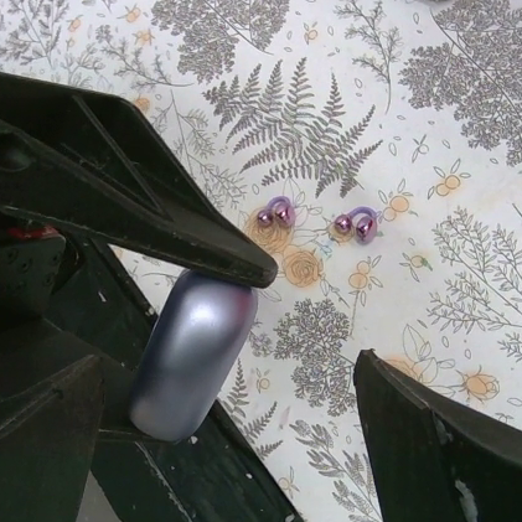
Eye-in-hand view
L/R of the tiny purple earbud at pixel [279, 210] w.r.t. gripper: Right.
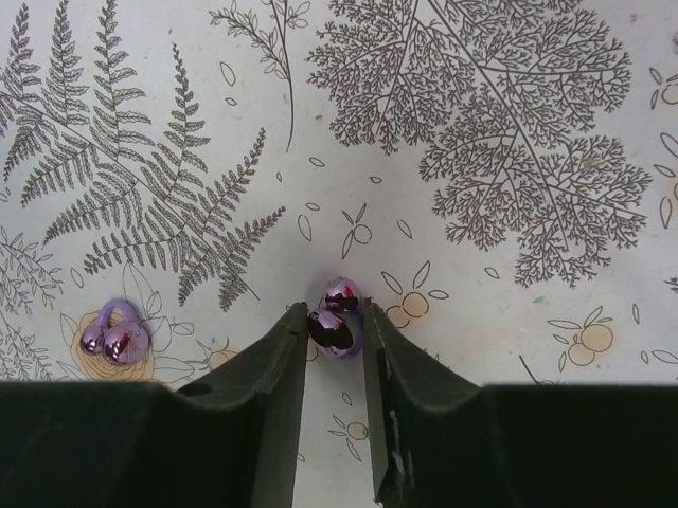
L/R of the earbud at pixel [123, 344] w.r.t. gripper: Left.
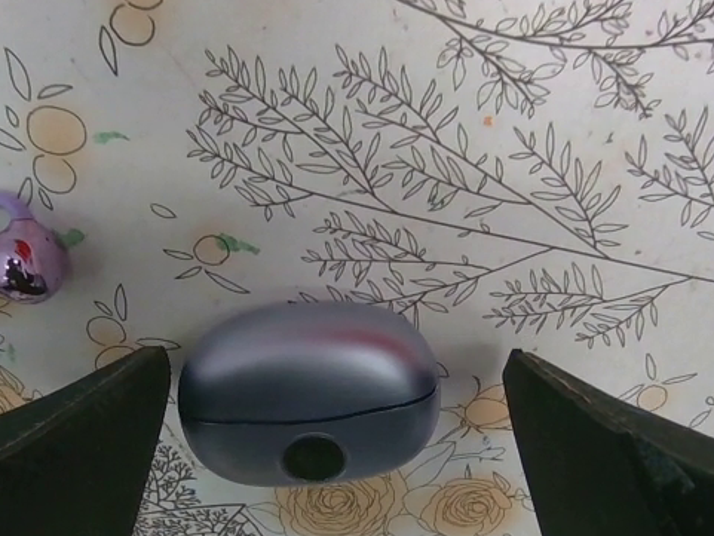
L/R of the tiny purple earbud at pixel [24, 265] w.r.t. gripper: Left.
